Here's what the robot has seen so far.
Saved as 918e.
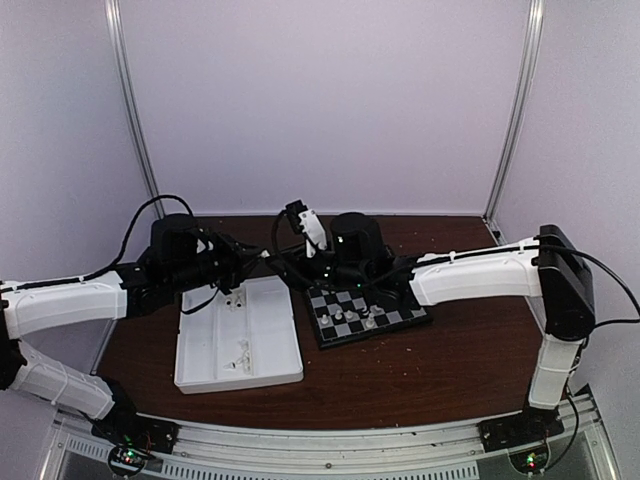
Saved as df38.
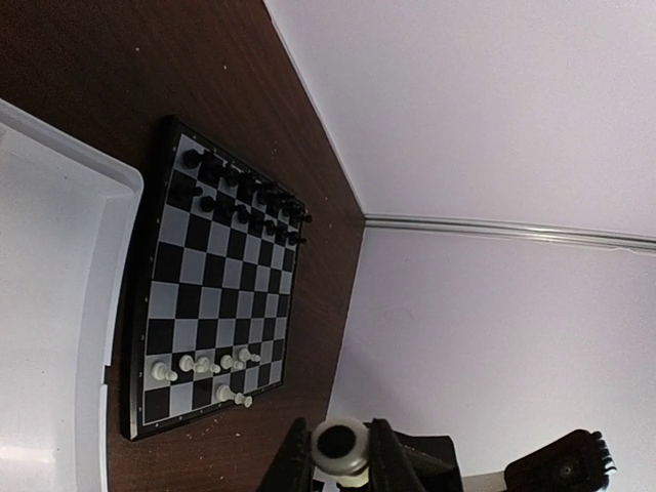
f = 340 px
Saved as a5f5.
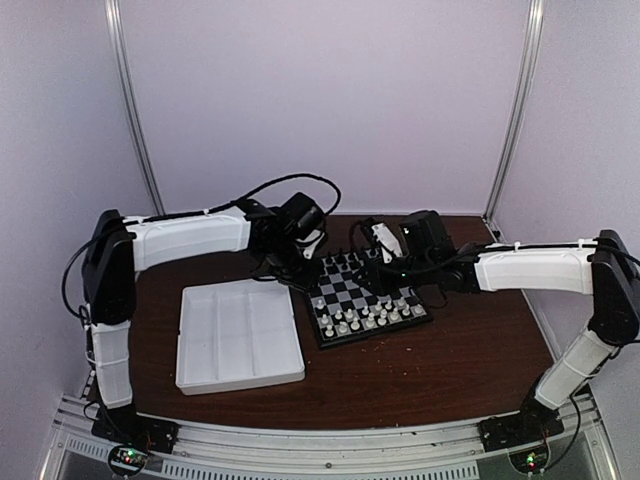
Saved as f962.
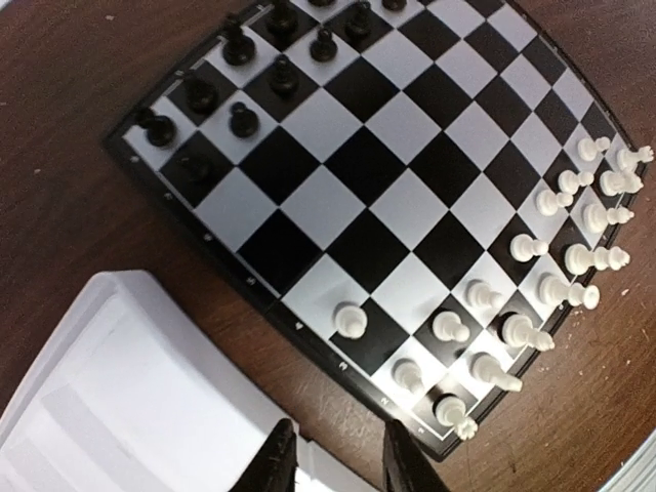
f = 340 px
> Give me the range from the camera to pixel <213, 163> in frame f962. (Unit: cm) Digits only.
16.8
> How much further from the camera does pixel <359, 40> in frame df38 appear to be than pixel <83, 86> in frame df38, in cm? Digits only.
25.9
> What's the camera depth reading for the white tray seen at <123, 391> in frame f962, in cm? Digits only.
17.5
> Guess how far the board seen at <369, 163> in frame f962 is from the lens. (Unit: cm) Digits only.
17.5
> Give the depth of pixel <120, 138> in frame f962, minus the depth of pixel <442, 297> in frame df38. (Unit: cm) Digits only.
-67.6
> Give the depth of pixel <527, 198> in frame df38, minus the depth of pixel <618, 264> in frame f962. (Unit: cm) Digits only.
57.2
